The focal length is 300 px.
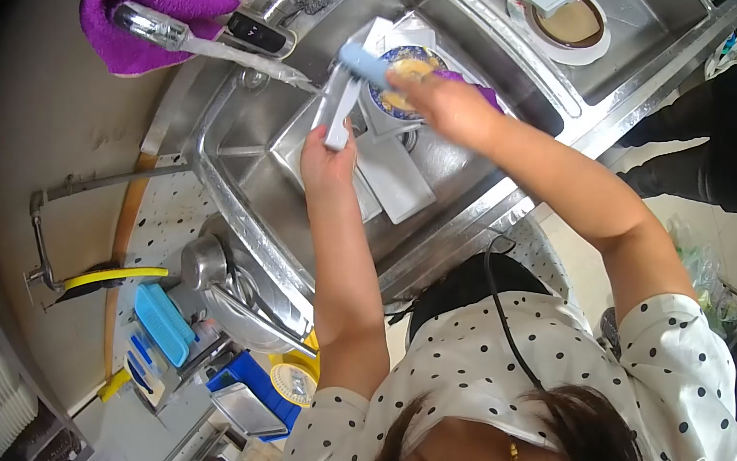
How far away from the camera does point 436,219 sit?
64.8 cm

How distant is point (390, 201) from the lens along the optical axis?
63.5cm

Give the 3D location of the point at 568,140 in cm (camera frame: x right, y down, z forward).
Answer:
(29.0, -14.1, 35.7)

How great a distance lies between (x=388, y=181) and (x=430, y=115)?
30.6 centimetres

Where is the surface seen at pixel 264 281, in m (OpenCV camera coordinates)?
(-0.273, 0.128, 0.738)

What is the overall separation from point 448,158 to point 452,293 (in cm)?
30.7

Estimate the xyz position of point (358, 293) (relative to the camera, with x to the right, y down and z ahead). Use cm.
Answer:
(-1.2, 7.5, 35.2)

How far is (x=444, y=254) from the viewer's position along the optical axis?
45.9 cm

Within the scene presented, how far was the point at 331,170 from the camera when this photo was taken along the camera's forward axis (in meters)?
0.371

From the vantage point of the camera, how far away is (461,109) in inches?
12.14

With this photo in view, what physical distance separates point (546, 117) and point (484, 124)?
0.283 meters

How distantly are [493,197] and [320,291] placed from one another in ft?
0.928

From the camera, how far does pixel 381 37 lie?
0.557 meters

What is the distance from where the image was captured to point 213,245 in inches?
28.79

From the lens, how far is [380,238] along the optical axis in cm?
68.8

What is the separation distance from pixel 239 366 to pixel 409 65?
1.458 meters

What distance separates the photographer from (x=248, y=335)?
2.792ft

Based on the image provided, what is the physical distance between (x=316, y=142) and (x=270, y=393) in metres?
1.344
